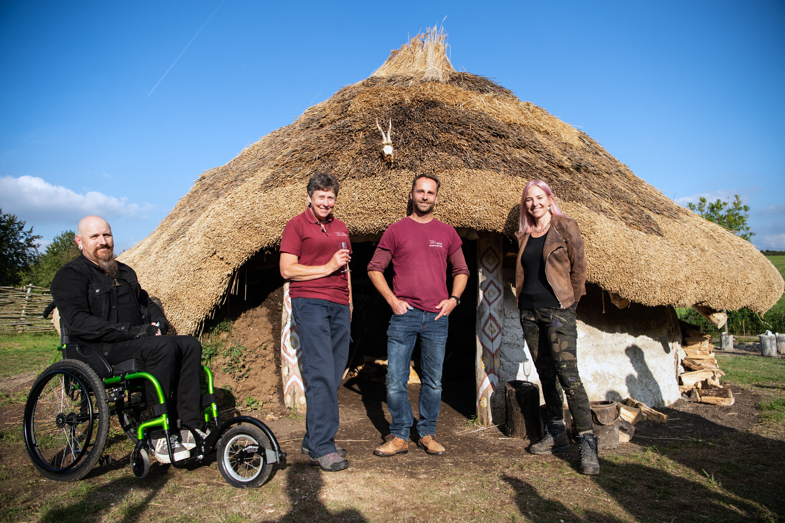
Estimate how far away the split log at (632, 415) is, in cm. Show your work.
Edge pixels: (619, 415), (642, 415)
Physical size ~ 21.4 cm
Size in the image = 642 - 619 = 23 px
Focal length ~ 430 px
Distance from the camera = focal length * physical size / size in the image = 430 * 21.4 / 23 = 400.1 cm
